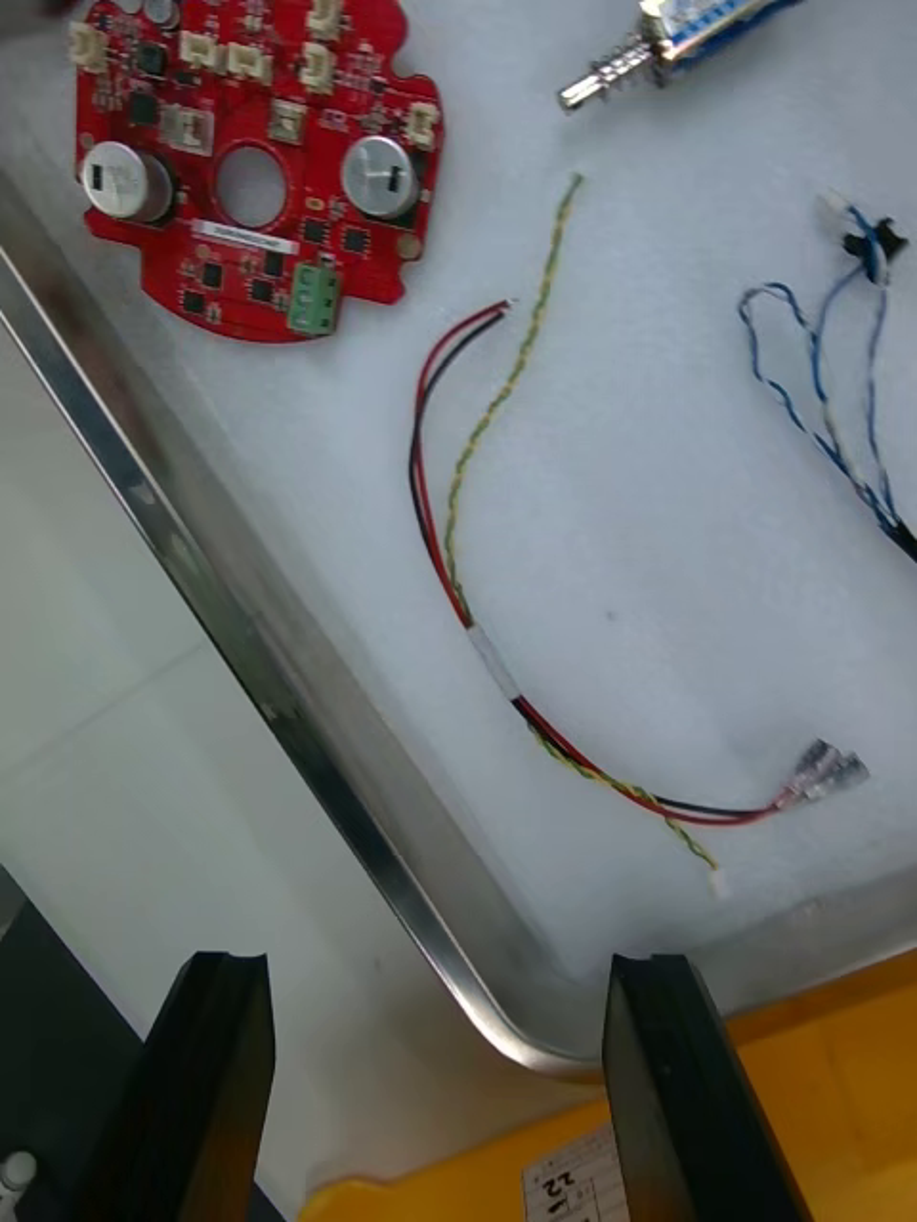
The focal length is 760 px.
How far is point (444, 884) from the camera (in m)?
0.222
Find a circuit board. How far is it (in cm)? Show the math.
Pixel: (358, 163)
Edges: (77, 170), (436, 170)
Size in pixels = 436 - 77 = 359 px
Actual size ≈ 8.5 cm
Distance from the camera = focal length × actual size / size in pixels = 760 × 8.5 / 359 = 18.0 cm
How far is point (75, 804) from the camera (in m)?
0.255
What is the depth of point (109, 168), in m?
0.174
